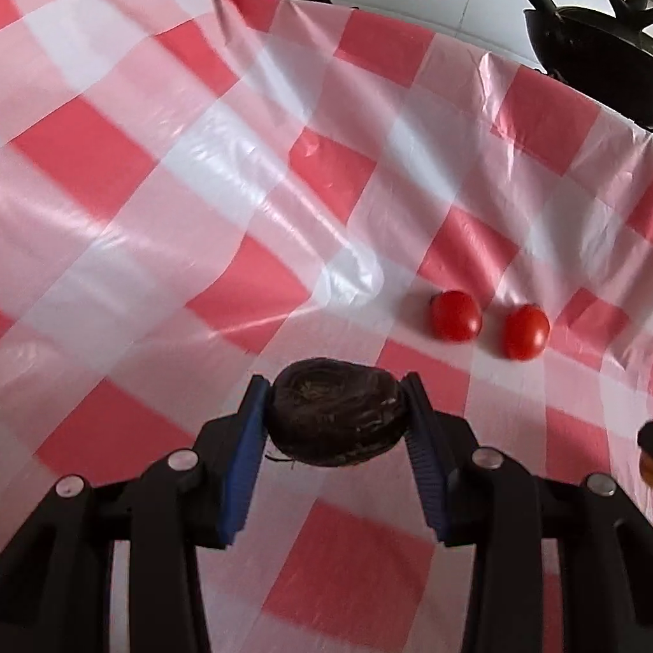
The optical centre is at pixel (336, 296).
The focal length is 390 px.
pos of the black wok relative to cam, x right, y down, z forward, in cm (30.4, -26.8, 31.3)
